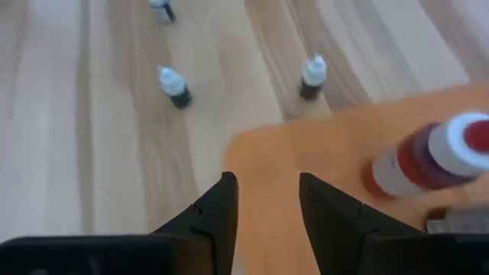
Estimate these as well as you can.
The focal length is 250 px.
**To widen the gap between the red-capped food coloring bottle located at <438, 160> and the white cap located at <315, 71> by nudging only the white cap located at <315, 71>, which side of the white cap located at <315, 71> do you touch, left or right, in the camera's view?**
right

**If I want to set a napkin beside the white cap located at <315, 71> on the side facing the red-capped food coloring bottle located at <438, 160>, which side of the white cap located at <315, 71> is that in the image, left or right?**
right

**In the OpenGL convention, where the camera looks down the negative z axis, which object has the more negative z value, the red-capped food coloring bottle located at <438, 160> or the white cap located at <315, 71>?**
the white cap

